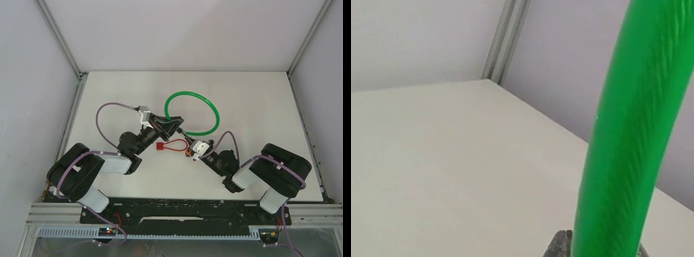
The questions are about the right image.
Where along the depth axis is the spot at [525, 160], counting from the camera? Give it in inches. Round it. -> Approx. 27 in
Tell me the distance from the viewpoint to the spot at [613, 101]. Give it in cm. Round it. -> Approx. 7 cm
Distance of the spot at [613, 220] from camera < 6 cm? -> No
